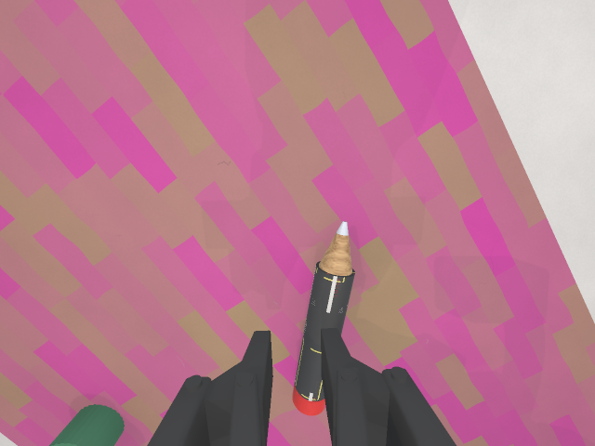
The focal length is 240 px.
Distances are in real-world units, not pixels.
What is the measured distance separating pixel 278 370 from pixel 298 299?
0.05 meters

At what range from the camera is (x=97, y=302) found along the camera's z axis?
0.12 m

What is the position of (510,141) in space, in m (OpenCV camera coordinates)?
(0.097, -0.037, 0.107)

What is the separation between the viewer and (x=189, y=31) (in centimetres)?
9.6

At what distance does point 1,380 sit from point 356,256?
0.21 m

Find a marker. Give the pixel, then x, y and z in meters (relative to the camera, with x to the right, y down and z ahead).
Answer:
[323, 315], at (0.011, 0.042, 0.106)

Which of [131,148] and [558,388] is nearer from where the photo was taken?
[131,148]

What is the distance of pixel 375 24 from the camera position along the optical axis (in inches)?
3.78

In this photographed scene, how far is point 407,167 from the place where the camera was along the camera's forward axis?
0.11 m

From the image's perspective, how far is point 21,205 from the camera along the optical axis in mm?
110

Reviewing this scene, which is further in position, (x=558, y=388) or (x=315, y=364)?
(x=558, y=388)

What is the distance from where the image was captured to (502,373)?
137 mm

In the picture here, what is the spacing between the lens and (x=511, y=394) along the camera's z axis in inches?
5.52

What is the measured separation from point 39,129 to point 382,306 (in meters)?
0.18

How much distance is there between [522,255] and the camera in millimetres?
120

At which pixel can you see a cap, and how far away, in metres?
(92, 427), 0.127 metres

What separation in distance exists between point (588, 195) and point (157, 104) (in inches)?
8.07

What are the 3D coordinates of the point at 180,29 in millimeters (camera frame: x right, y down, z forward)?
(-47, -78, 95)
